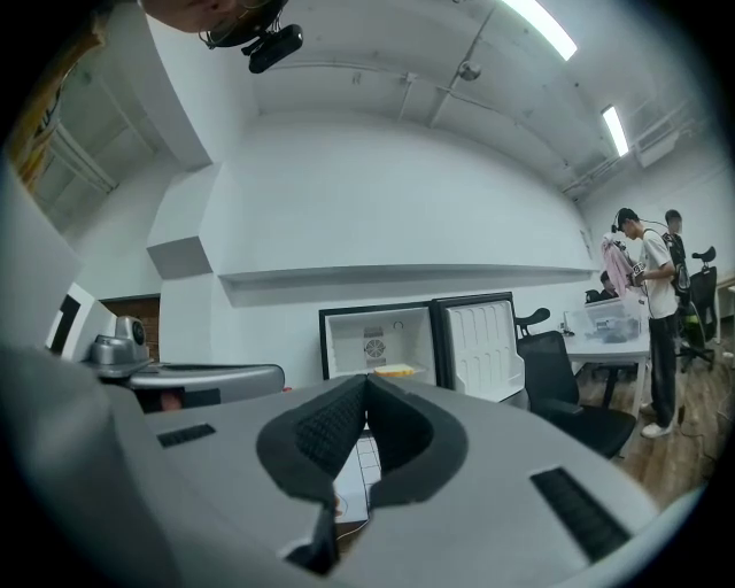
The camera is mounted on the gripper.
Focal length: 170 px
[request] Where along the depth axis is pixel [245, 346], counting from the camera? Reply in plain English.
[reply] Close to 812 millimeters.
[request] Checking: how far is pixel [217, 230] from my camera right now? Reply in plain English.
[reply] Roughly 713 millimeters from the viewpoint.
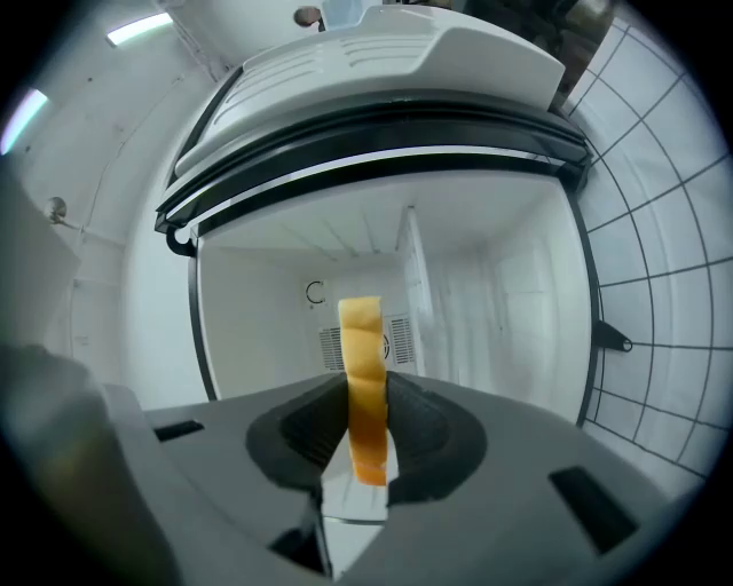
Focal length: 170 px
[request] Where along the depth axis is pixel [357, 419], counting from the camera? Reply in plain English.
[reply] Close to 96 millimeters.
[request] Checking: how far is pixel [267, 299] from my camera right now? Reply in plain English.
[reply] Roughly 245 millimeters from the viewpoint.
